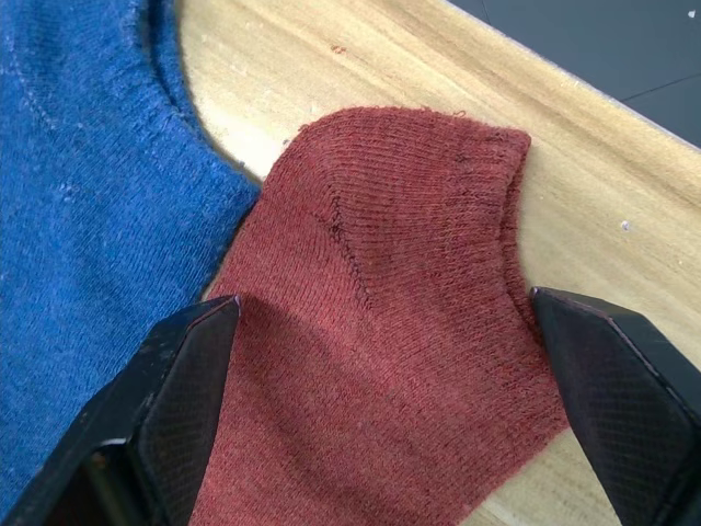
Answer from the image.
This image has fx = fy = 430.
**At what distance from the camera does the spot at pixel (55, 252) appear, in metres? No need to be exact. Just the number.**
0.11

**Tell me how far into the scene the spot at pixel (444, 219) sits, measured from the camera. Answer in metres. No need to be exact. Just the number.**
0.10

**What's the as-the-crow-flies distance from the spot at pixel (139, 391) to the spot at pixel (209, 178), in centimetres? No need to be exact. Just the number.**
6

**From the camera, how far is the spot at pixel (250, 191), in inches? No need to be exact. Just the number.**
4

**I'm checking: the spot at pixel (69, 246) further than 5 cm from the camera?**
Yes.

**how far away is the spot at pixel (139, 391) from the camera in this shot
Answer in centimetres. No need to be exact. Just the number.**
6

